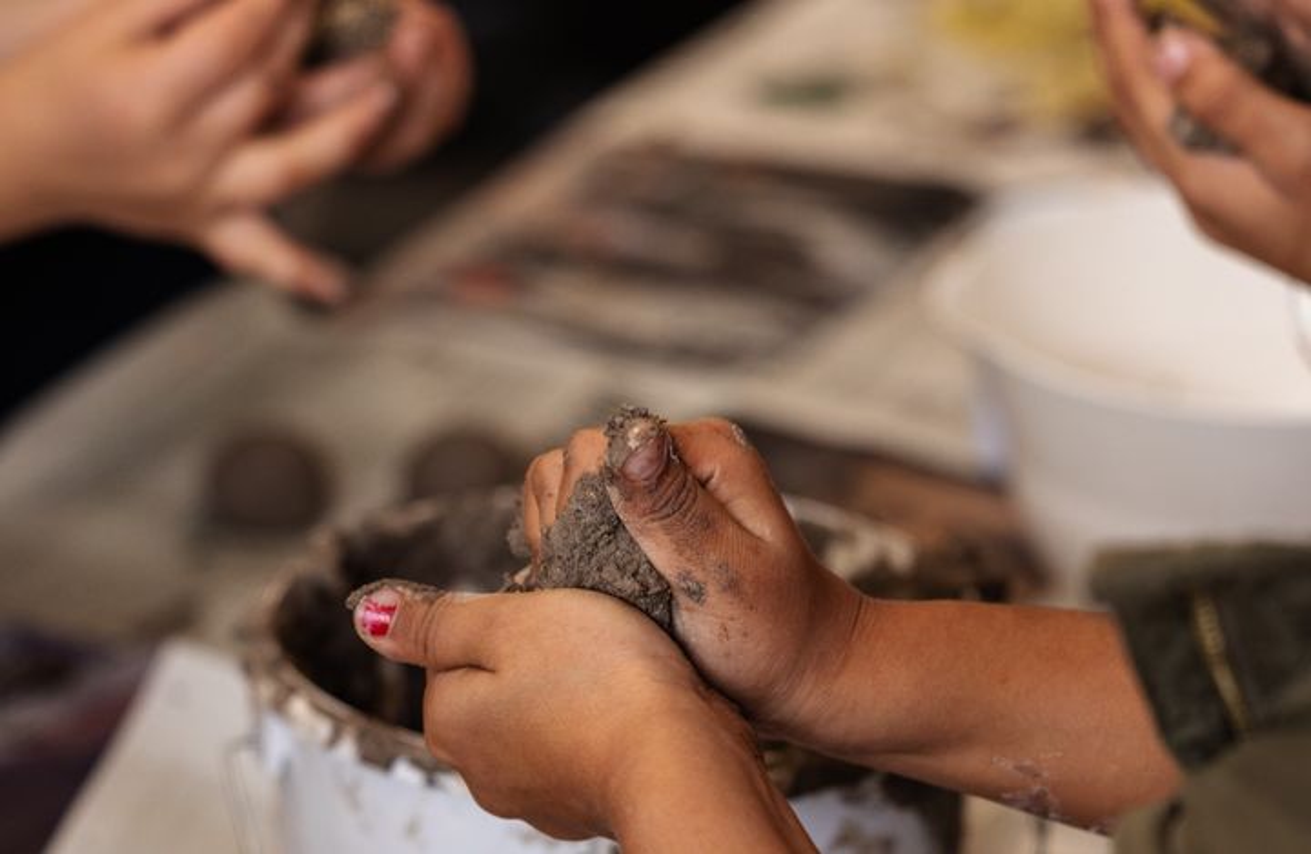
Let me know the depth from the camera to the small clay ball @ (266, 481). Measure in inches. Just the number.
42.2
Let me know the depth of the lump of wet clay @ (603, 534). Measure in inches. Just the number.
23.9
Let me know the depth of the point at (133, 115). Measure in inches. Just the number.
35.3
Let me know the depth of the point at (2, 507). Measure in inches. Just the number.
44.0
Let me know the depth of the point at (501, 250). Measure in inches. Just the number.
52.1
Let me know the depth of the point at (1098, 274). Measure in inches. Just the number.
40.9
